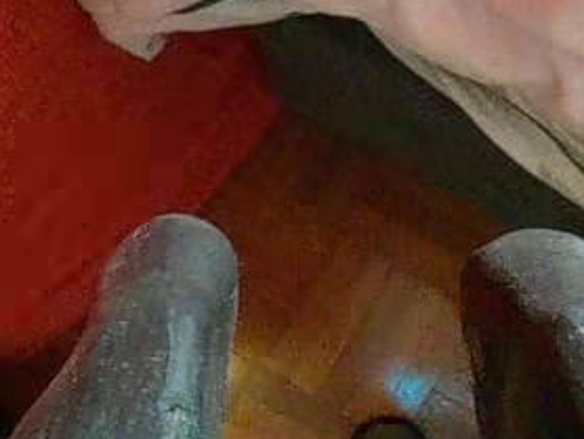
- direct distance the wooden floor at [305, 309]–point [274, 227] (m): 0.072
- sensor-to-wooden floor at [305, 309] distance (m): 0.685
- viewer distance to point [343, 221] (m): 0.692
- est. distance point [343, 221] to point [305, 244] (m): 0.036
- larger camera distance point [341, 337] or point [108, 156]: point [341, 337]
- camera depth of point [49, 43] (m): 0.419
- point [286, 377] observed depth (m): 0.677
